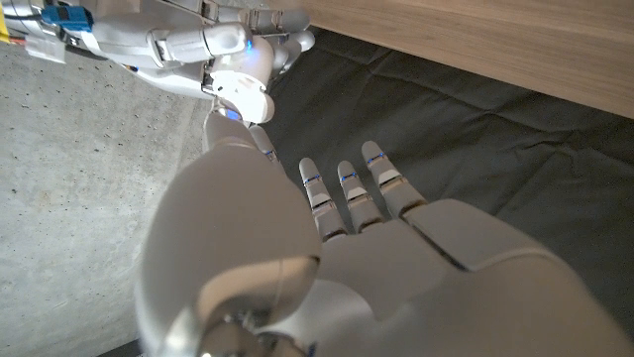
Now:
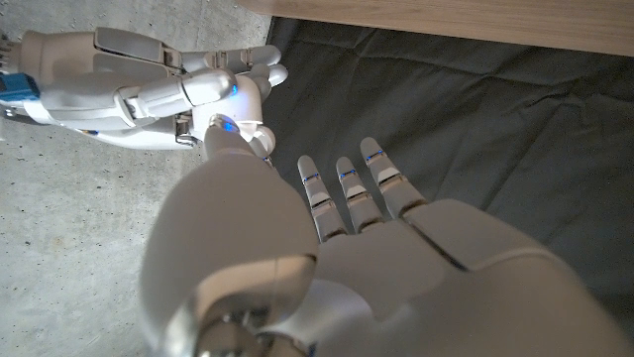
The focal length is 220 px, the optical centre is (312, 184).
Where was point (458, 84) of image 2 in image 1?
[461, 115]
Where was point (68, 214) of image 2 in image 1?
[61, 171]
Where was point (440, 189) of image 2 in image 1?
hidden
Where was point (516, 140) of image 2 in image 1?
[509, 178]
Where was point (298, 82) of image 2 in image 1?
[309, 88]
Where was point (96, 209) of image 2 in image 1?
[89, 171]
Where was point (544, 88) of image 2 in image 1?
[541, 133]
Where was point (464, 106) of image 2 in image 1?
[463, 137]
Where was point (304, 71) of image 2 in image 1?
[316, 79]
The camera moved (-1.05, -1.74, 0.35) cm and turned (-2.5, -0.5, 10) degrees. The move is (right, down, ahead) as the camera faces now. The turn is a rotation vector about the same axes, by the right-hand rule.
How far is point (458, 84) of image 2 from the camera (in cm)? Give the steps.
In image 1: (461, 115)
Lens distortion: small, but non-square pixels can throw off triangulation
Depth by eye ≈ 44.3 cm
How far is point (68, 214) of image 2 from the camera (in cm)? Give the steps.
In image 1: (61, 171)
Lens distortion: small
Without the rotation = (61, 171) rotated by (2.5, 0.5, -10) degrees = (66, 205)
Disparity in y = 205 - 214 = -9 px, too small to triangulate
Depth by eye ≈ 62.6 cm
